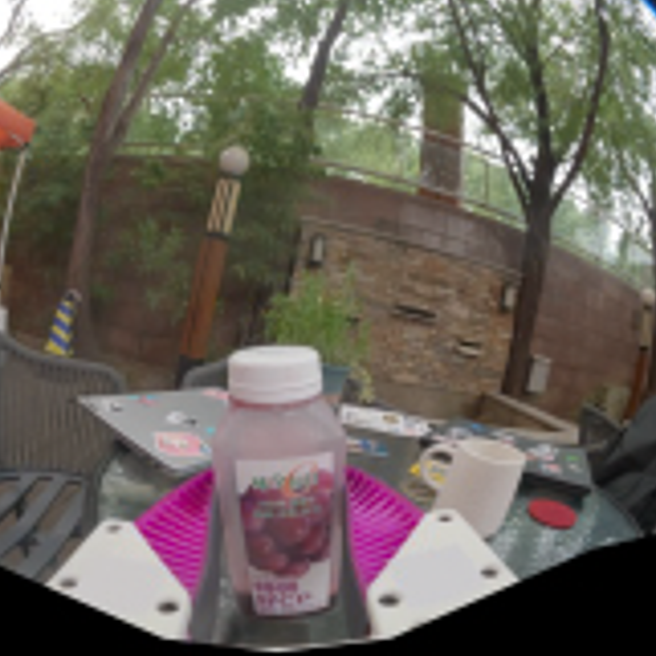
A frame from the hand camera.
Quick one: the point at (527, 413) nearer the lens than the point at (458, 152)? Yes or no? yes
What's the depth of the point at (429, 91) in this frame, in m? 3.30 m
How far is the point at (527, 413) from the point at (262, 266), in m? 2.80 m
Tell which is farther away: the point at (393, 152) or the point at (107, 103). the point at (393, 152)
